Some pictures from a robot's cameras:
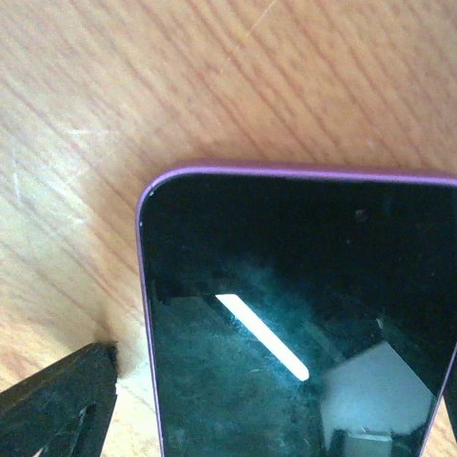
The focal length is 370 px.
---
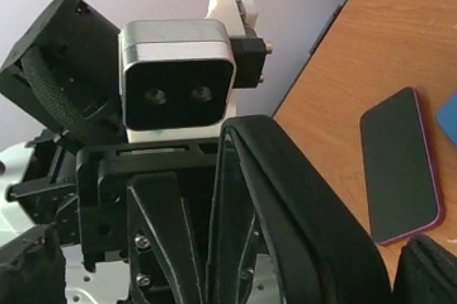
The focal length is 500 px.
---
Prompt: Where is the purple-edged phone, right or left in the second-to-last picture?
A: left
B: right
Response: B

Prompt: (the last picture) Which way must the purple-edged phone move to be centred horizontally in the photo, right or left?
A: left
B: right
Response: A

